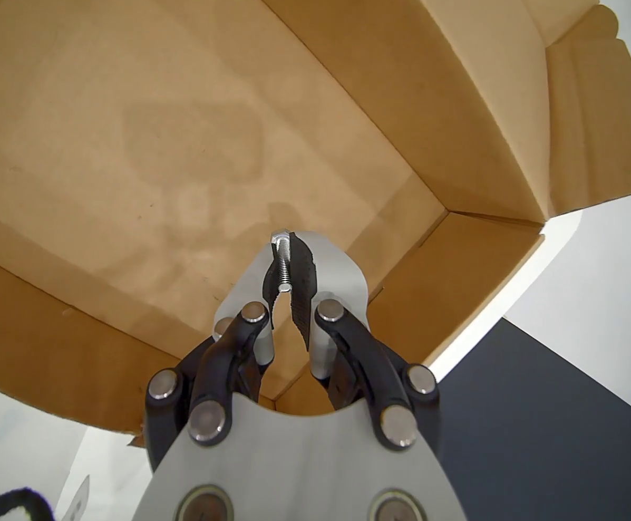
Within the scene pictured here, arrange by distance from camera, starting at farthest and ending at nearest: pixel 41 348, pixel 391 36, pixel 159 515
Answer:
pixel 41 348
pixel 391 36
pixel 159 515

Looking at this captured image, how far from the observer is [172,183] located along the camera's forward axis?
135 millimetres

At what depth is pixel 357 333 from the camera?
0.265ft

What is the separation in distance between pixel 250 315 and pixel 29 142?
0.489 feet

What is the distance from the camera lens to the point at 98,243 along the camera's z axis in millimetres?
137

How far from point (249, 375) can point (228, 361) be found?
14 mm

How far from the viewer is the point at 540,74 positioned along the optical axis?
15.9 cm

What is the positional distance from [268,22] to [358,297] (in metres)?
0.143

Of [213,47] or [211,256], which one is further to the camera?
[211,256]

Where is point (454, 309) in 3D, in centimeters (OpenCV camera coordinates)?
(7.6, 2.8, 14.2)

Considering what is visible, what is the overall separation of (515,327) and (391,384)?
0.881 meters

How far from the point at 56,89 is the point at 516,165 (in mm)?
220

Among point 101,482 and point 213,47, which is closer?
point 213,47

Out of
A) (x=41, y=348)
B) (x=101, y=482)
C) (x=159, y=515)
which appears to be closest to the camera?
(x=159, y=515)

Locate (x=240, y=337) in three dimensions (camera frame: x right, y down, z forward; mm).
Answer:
(-24, 24, 79)

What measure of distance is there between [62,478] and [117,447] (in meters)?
0.068

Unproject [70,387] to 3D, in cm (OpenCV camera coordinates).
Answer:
(-11.9, 6.2, 11.3)

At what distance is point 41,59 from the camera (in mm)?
100

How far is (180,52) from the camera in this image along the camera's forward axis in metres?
0.114

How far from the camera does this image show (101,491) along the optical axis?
0.695 feet

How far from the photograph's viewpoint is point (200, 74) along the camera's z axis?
0.392 feet

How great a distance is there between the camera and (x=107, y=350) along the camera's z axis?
0.141 metres

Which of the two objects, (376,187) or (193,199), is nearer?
(193,199)
